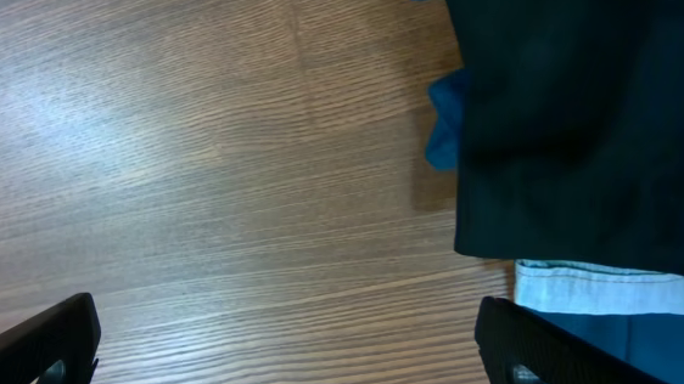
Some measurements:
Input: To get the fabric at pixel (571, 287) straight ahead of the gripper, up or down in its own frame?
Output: In the gripper frame, the vertical direction toward the fabric at pixel (571, 287) is down.
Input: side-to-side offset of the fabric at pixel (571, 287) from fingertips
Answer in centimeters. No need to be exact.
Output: Best guess: 17cm to the right.
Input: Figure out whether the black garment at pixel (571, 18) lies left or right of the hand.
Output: I'd say right.
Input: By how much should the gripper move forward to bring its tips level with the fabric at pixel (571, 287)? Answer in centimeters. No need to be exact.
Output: 12cm or so.
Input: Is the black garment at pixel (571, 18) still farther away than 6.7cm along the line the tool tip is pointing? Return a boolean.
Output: true
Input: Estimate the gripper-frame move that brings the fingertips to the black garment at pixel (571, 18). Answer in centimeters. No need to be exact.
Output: It's 12cm to the right, 6cm up and 11cm forward in the gripper's frame.
